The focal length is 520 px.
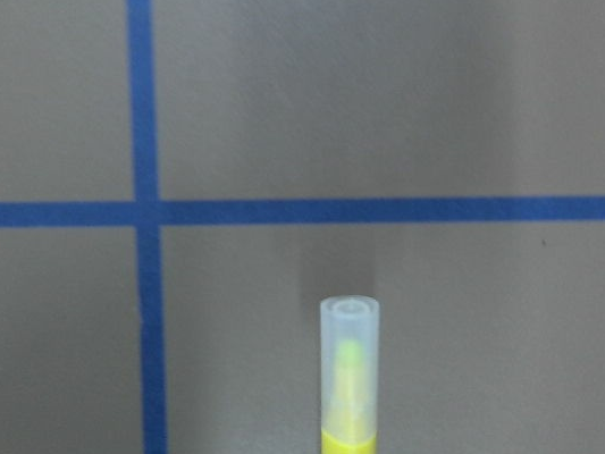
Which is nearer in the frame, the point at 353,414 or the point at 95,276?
the point at 353,414

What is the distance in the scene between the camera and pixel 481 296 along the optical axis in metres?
0.216

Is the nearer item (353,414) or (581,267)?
(353,414)

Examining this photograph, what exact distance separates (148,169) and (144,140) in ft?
0.039

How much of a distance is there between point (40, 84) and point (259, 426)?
6.48 inches

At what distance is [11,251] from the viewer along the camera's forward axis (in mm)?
213

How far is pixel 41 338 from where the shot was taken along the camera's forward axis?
217 millimetres

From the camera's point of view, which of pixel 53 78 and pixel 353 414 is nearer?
pixel 353 414

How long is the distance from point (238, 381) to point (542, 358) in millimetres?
126

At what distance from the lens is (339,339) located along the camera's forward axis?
151 mm

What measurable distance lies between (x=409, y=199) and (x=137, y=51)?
123 millimetres

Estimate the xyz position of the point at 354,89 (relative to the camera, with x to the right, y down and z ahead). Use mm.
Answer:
(21, -55, 207)

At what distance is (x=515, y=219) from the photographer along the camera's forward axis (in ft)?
0.699

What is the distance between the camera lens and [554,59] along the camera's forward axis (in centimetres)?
20.7

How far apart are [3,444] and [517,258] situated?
0.744 ft

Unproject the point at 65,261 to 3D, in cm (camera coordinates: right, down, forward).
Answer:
(-9.6, 1.4, 21.3)

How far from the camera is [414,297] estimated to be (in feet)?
0.709

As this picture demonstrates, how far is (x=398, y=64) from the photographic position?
0.206 meters

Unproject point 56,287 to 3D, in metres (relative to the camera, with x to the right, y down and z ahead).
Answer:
(-0.100, 0.025, 0.214)

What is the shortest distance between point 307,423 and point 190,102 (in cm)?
14.0

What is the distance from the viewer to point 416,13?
204 mm
